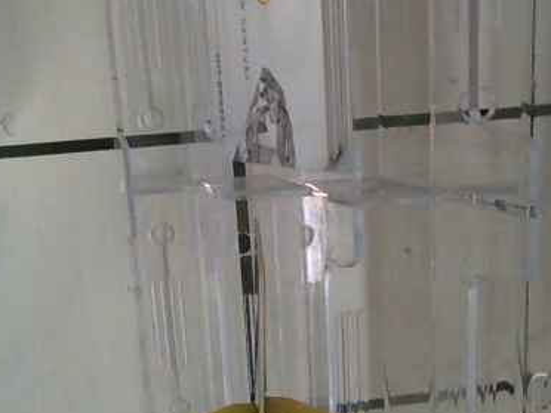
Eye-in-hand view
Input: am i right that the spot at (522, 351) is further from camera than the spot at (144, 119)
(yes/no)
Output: Yes
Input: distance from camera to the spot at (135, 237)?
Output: Close to 187 millimetres.
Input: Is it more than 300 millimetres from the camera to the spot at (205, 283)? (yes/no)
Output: No
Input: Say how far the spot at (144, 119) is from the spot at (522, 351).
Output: Roughly 157 millimetres in a straight line.
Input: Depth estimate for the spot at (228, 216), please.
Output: Estimated at 191 millimetres.
